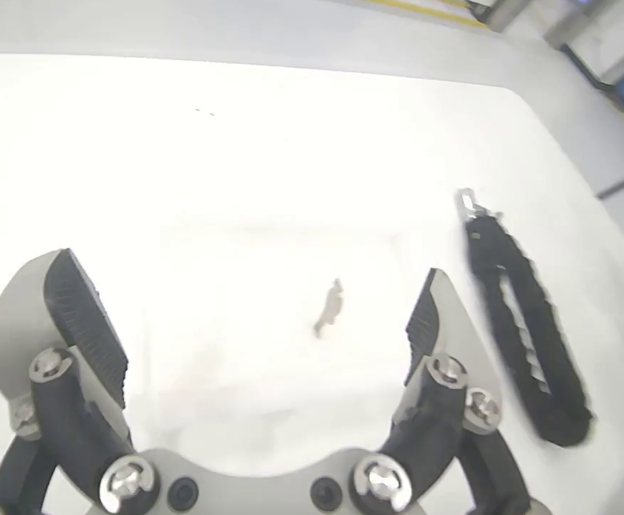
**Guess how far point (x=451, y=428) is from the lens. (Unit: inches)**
3.1 inches

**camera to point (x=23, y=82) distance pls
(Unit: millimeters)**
254 millimeters

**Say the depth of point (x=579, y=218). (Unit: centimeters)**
62.4 centimeters

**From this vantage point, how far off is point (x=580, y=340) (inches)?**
18.4 inches

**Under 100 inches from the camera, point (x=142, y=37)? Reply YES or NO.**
YES

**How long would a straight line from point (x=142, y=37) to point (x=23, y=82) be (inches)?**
60.9 inches

